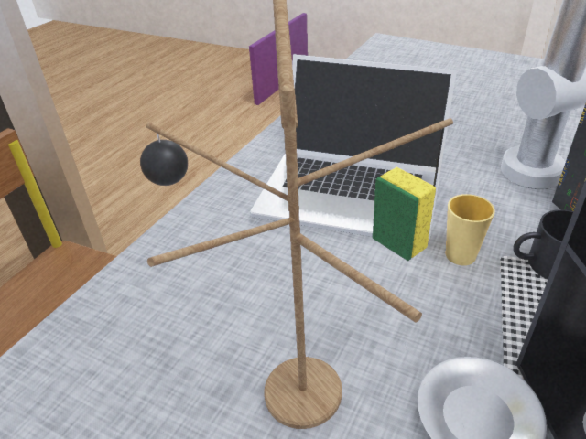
### distance the ball at pixel column 164, row 162 and the laptop at pixel column 353, row 125
A: 65.9 centimetres
B: 94.7 centimetres
A

### distance the sponge at pixel column 403, row 212 and pixel column 416, row 136
A: 19.4 centimetres
B: 9.2 centimetres
C: 2.1 centimetres
D: 4.4 centimetres
B

### distance pixel column 173, row 153 and pixel column 558, row 241
A: 82.9 centimetres
B: 116.5 centimetres
C: 59.0 centimetres
C

### distance pixel column 421, row 106 and pixel column 546, row 425
A: 35.6 centimetres
B: 63.3 centimetres
B

### distance pixel column 341, row 217 and pixel column 340, row 120
A: 166.1 centimetres
B: 46.1 centimetres
C: 24.3 centimetres
D: 87.5 centimetres
C

### How far back from the lens is the laptop at pixel column 353, row 125?
A: 106.1 centimetres
B: 181.7 centimetres
A

### Camera distance of the ball at pixel column 164, row 162?
A: 46.4 centimetres
B: 74.1 centimetres
A

### Quick one: depth of the sponge at pixel column 403, row 212?
A: 53.6 centimetres
B: 115.0 centimetres
C: 78.5 centimetres
A

